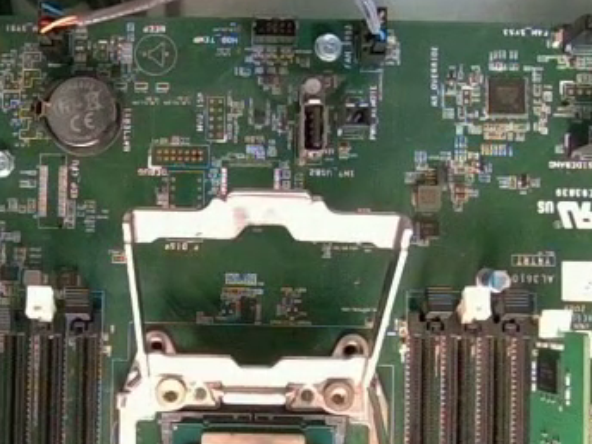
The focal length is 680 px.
[INFO] which farther the cpu cover at [260, 214] vs the glossy green motherboard at [475, 200]: glossy green motherboard
[INFO] depth of the round coin battery at [83, 112] (meters): 0.191
[INFO] the round coin battery at [83, 112] / the glossy green motherboard at [475, 200] distance (meters): 0.115
[INFO] estimated width of the round coin battery at [83, 112] (meters): 0.021
